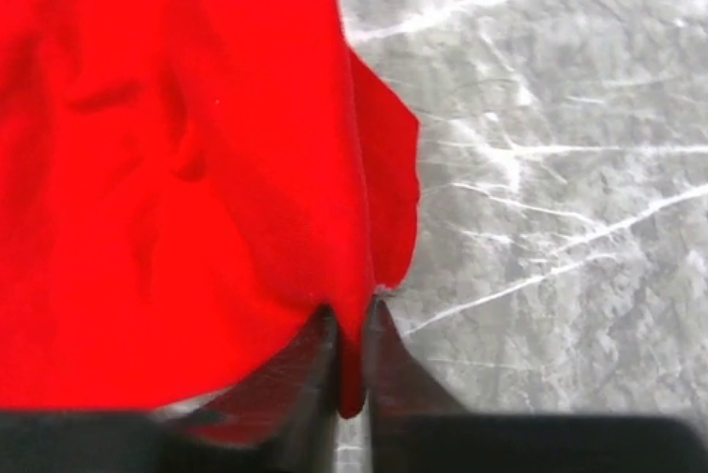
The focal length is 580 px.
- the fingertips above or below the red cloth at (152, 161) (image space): Below.
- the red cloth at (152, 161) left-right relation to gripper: Left.
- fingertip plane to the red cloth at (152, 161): 8 centimeters.
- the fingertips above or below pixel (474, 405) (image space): Above.
